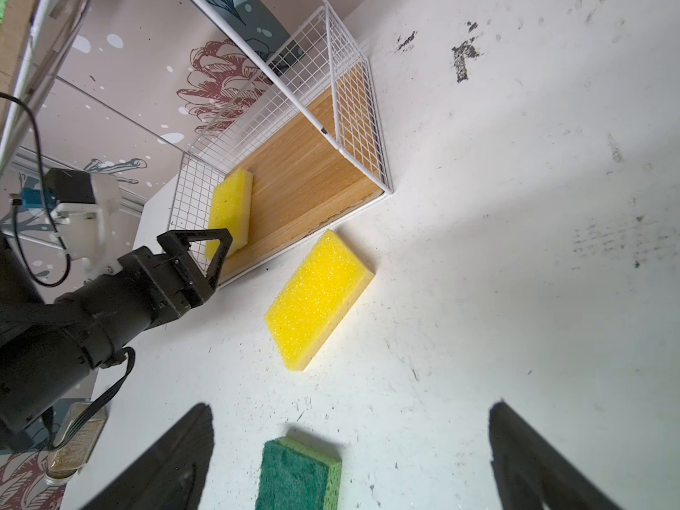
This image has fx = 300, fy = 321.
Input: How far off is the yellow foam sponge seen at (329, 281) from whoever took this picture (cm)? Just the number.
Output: 28.0
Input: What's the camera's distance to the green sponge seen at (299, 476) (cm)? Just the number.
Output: 23.4
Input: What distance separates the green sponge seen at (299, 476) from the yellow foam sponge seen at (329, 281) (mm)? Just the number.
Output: 145
